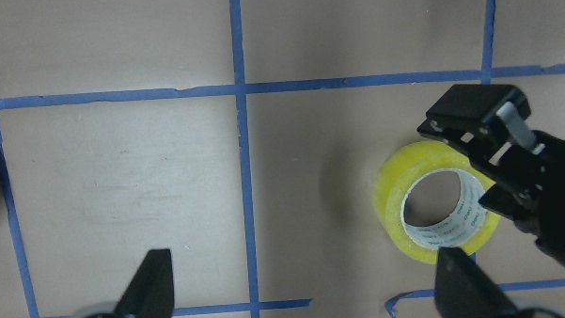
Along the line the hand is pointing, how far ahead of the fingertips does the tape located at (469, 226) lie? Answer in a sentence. Along where the gripper points, the separation between its tips and the tape located at (469, 226) is 270 mm.
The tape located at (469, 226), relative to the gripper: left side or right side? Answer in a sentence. Aligning the TCP with the tape located at (469, 226) requires a shift to the right.
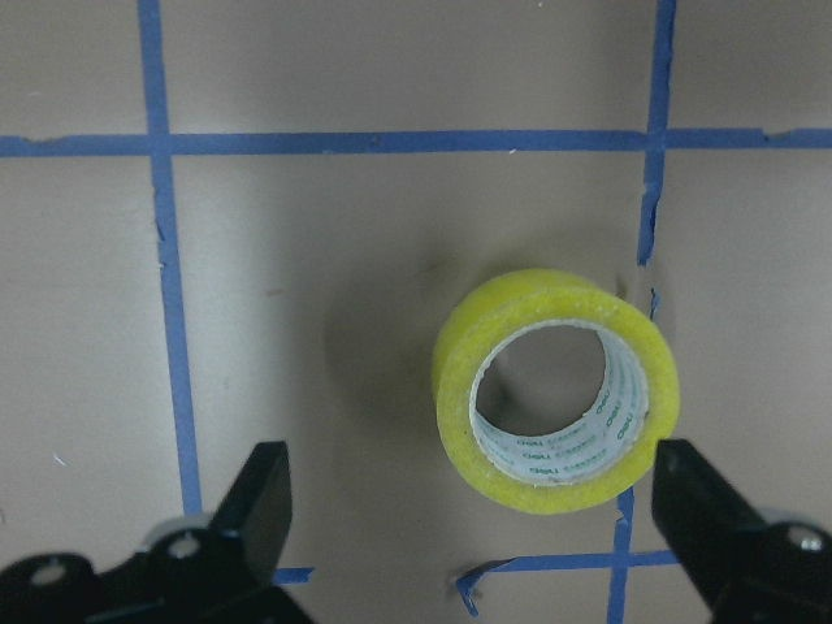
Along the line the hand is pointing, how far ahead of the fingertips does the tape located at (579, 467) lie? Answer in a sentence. Along where the gripper points, the separation between its tips and the tape located at (579, 467) is 134 mm.
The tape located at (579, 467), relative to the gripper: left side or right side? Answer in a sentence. Aligning the TCP with the tape located at (579, 467) requires a shift to the right.
